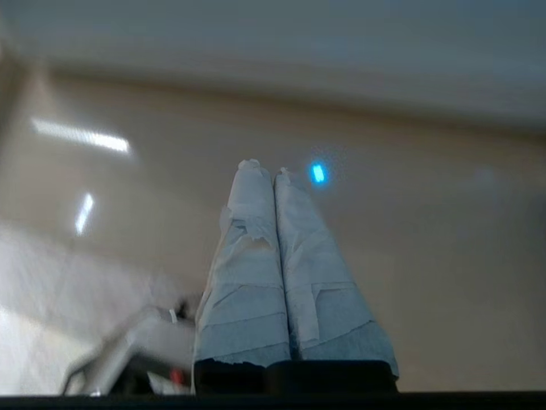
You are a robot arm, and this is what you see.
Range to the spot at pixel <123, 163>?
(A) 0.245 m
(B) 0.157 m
A
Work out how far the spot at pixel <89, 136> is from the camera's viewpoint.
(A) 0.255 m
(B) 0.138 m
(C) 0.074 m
A
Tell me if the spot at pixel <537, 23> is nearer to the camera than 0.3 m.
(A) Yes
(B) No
A
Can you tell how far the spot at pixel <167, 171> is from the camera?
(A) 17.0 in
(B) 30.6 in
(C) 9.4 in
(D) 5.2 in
C
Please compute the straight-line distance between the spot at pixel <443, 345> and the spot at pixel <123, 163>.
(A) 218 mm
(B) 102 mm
A
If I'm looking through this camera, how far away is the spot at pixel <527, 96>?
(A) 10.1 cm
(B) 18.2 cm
B
